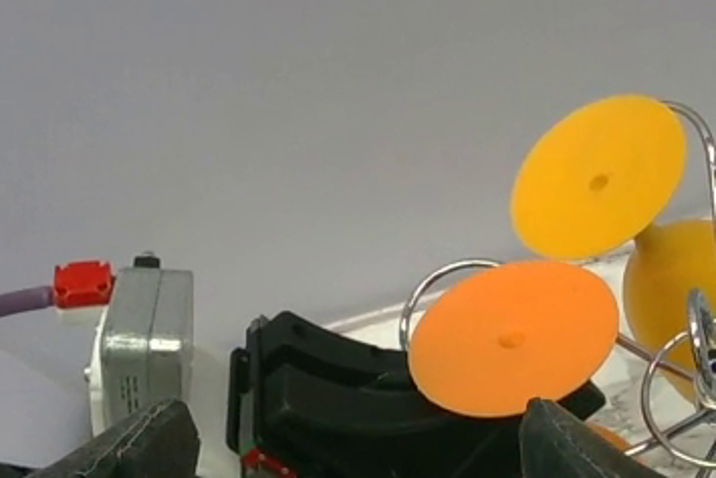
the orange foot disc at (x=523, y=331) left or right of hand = right
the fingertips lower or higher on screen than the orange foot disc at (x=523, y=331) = lower
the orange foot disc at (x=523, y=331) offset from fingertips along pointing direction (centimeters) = 9.3
